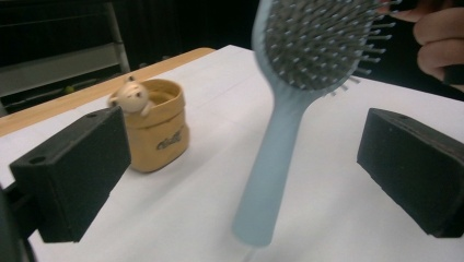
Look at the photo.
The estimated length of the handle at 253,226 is 97mm.
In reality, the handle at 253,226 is 23mm wide.
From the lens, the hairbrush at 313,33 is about 137mm away.
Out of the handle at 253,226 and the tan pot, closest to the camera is the handle.
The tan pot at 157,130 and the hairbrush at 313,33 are 170mm apart.
